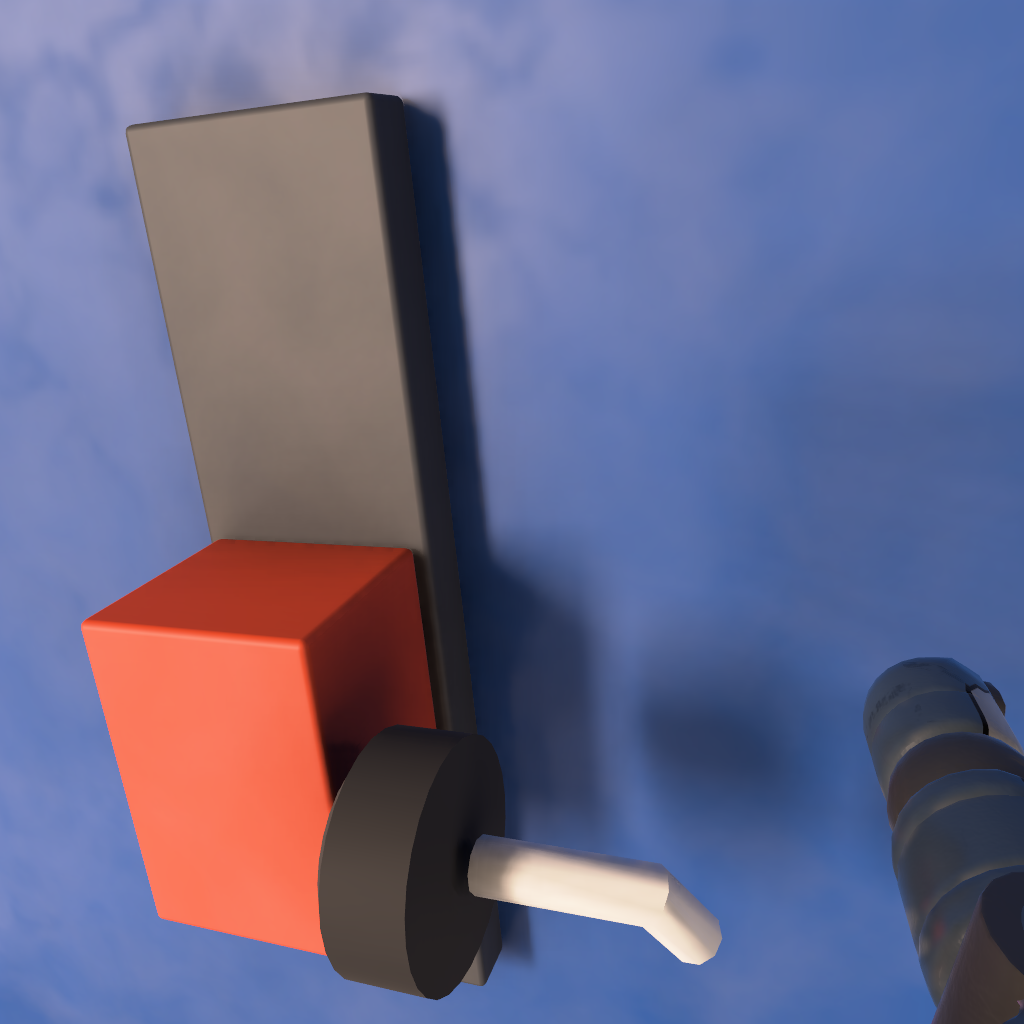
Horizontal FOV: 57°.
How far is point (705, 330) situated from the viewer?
0.720 feet

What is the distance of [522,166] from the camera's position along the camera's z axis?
0.221m

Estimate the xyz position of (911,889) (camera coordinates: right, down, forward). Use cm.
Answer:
(4.2, 3.9, 9.7)

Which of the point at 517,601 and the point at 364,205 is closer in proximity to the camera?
the point at 364,205

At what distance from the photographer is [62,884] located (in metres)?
0.382

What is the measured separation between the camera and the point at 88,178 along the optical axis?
0.860ft

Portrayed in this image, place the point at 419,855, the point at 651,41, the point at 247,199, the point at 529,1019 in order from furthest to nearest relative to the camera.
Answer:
the point at 529,1019 > the point at 247,199 > the point at 651,41 > the point at 419,855

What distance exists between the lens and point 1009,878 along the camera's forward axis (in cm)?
8.5

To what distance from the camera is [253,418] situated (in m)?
0.249

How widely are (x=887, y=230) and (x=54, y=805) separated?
0.354 meters

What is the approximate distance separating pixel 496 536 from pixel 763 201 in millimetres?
109

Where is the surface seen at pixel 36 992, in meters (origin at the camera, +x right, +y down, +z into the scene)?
(-0.212, 0.214, 0.417)

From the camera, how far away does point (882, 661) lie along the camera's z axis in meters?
0.233

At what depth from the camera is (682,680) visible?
253 mm

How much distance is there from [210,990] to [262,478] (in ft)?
0.781

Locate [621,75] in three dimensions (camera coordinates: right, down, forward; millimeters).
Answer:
(24, -96, 206)

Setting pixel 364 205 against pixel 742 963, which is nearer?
pixel 364 205

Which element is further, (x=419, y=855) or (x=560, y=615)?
(x=560, y=615)

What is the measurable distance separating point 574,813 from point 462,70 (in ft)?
0.675

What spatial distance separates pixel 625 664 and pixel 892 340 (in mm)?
108

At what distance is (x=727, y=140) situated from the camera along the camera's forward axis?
0.204 meters

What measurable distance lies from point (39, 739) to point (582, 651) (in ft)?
0.738

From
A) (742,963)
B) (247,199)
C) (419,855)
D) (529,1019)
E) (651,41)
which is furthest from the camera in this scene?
(529,1019)
